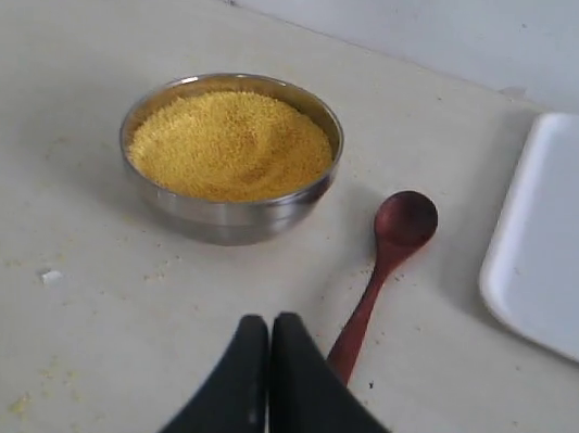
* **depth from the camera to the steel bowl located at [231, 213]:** 11.5in
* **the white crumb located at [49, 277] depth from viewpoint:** 12.6in
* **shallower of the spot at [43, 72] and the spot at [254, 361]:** the spot at [254, 361]
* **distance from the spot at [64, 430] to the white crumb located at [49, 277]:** 3.9in
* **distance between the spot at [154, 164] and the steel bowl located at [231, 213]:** 2.8in
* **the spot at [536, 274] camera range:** 14.0in
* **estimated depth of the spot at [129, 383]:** 10.9in
